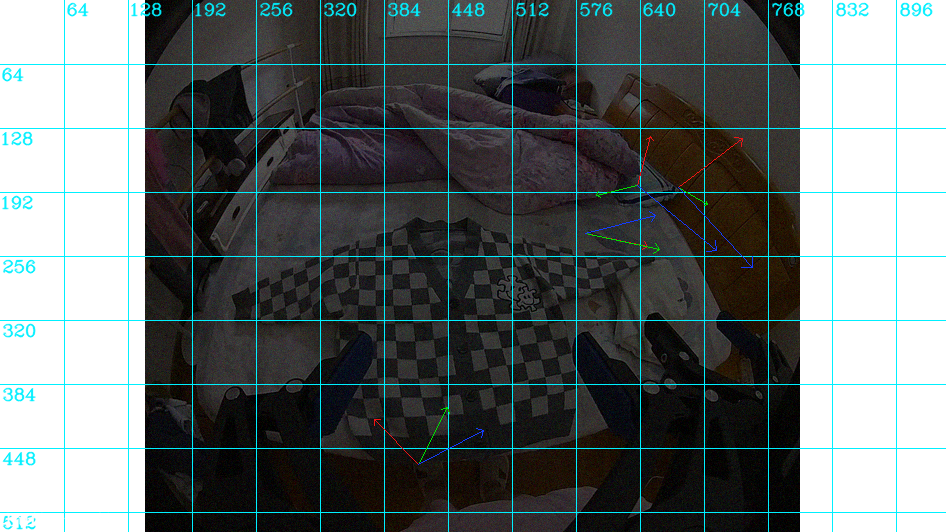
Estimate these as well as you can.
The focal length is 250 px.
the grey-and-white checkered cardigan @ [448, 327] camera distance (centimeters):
57.9
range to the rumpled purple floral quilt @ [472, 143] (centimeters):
84.2
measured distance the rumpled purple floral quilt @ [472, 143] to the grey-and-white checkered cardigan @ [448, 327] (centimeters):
64.5
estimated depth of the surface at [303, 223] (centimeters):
70.7
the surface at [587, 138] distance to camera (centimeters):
82.5
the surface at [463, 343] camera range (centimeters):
55.8
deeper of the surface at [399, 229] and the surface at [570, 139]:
surface at [570, 139]
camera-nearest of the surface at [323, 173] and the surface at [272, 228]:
surface at [272, 228]
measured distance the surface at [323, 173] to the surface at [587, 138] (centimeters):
102.8
